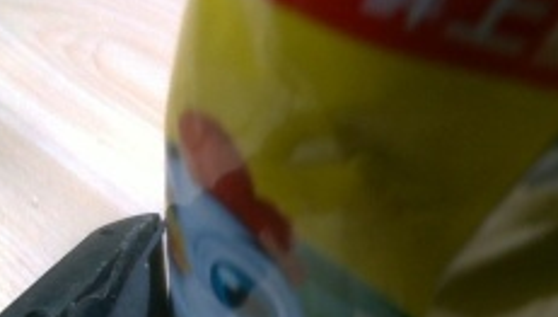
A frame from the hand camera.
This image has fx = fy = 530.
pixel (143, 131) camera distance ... 8.5 inches
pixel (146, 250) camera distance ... 3.4 inches
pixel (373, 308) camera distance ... 2.7 inches
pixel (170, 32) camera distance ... 11.4 inches
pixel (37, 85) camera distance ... 9.4 inches
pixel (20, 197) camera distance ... 7.1 inches
